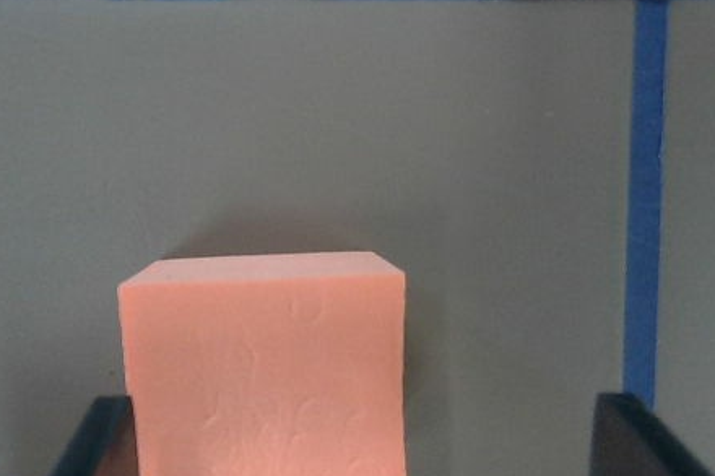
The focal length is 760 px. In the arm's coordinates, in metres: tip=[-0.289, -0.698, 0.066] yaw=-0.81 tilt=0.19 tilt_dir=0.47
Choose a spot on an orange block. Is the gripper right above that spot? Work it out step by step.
Orange block: at (264, 406)
Going straight down, the gripper lands at: (361, 415)
Gap right in the picture ≈ -0.020 m
Gap up in the picture ≈ 0.002 m
Picture right, in the arm's axes = (cos(yaw), sin(yaw)) = (cos(-0.81), sin(-0.81)) = (0.689, -0.724)
Picture up, in the arm's axes = (-sin(yaw), cos(yaw)) = (0.724, 0.689)
Move = gap right × picture right + gap up × picture up = -0.020 × (0.689, -0.724) + 0.002 × (0.724, 0.689) = (-0.012, 0.016) m
New position = tip + move = (-0.289, -0.698) + (-0.012, 0.016) = (-0.301, -0.682) m
Distance to move = √((-0.012)² + 0.016²) = 0.02000 m
Lined up (within 0.02 m)? 0.02000 ≥ 0.02, so no
